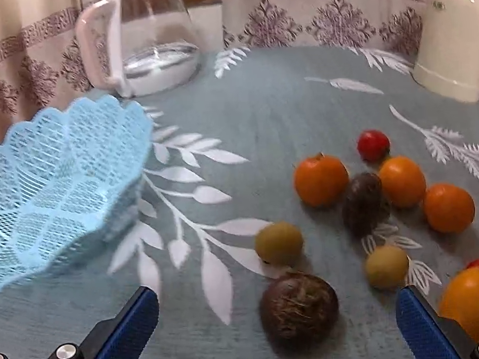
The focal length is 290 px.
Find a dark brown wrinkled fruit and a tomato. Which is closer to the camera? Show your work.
Dark brown wrinkled fruit: pixel (300, 304), depth ≈ 13.6 cm
Tomato: pixel (374, 145), depth ≈ 23.9 cm
Comparison: 13.6 < 23.9
Closer: dark brown wrinkled fruit
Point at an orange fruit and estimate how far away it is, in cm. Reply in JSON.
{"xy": [403, 180], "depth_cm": 19.3}
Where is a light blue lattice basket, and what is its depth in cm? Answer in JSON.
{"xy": [43, 197], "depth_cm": 21.6}
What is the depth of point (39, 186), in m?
0.22
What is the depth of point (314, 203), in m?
0.20
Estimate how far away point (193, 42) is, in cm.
43.7
